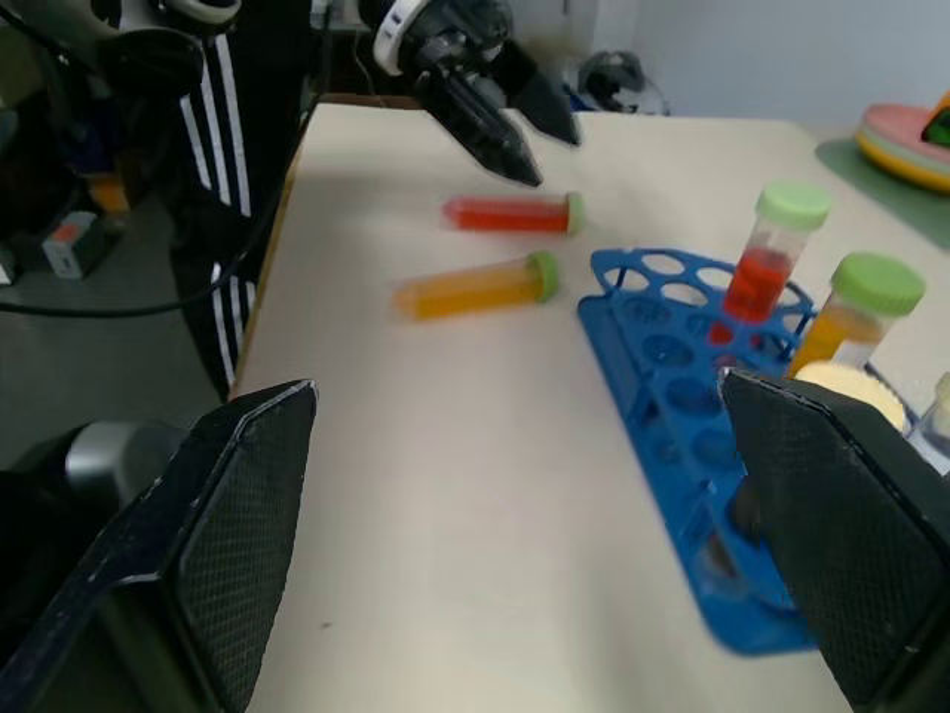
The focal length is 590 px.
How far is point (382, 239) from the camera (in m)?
0.46
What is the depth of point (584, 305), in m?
0.41
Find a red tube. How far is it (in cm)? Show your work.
Location: (512, 214)
Edge pixels: (444, 213), (581, 213)
Span in pixels = 581 - 444 = 137 px
True span ≈ 11.2 cm
Distance from the camera = focal length × true span / span in pixels = 590 × 11.2 / 137 = 48.2 cm
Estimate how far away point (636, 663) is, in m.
0.23
